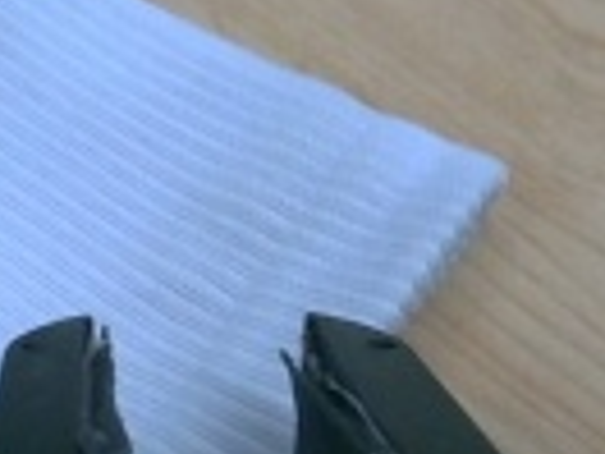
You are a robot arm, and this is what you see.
The surface at <460, 38> has a depth from the camera of 0.172 meters.
From the look of it, the surface at <158, 171> is 0.146 meters from the camera.
The depth of the surface at <93, 103> is 0.151 meters.
The surface at <16, 11> has a depth from the camera of 0.158 meters.
